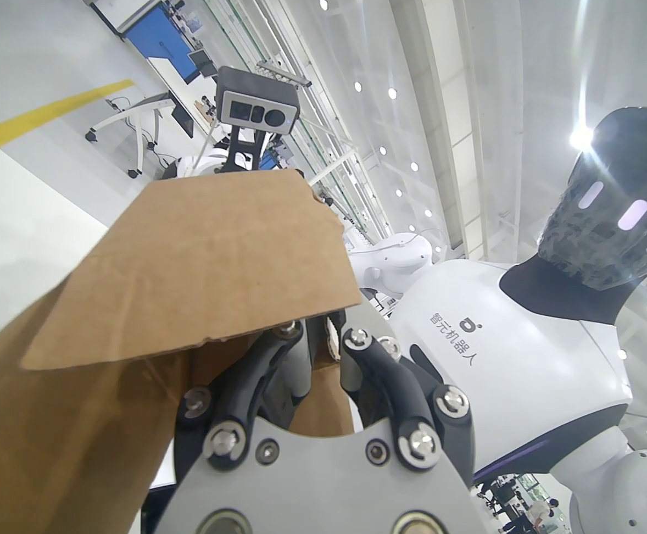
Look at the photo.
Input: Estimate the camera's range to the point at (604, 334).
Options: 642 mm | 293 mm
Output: 293 mm
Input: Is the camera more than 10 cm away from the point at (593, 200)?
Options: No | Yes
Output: Yes
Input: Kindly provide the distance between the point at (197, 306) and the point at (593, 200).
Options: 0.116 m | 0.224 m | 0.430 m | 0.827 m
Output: 0.430 m
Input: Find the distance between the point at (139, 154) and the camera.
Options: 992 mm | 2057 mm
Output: 2057 mm
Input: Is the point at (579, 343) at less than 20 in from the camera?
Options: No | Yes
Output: Yes
